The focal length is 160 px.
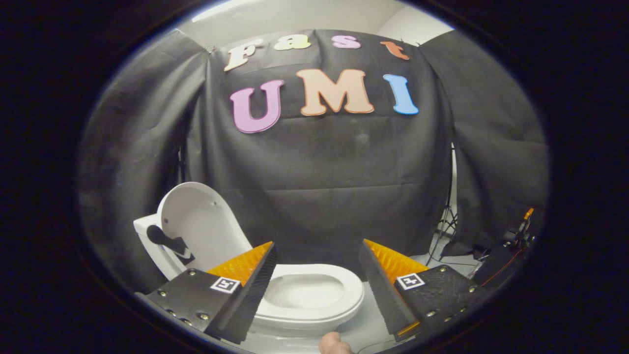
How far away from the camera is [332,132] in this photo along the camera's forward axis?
0.72m

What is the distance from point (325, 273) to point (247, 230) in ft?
1.67

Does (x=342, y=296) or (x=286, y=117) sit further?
(x=286, y=117)

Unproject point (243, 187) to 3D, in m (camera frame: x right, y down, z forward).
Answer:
(-0.381, 0.024, 0.755)

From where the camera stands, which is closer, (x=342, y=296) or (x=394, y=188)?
(x=342, y=296)

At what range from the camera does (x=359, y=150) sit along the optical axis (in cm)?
72.0

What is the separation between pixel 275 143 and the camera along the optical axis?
72.9 centimetres

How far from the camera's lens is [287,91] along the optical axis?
0.69m

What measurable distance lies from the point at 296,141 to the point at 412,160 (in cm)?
57.9

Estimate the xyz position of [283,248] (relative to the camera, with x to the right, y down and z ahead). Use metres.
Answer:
(-0.182, 0.390, 0.773)

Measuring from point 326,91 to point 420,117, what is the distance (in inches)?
20.94

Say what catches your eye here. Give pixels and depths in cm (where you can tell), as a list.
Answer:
- toilet lid [199,226]: 36.9 cm
- tank [147,236]
- seat [314,294]

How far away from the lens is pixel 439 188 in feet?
2.43

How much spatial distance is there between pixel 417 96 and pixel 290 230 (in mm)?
1116

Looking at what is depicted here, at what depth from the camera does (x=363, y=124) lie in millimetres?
709

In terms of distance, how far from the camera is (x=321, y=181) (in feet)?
2.41

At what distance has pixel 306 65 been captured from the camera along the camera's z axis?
2.174 feet
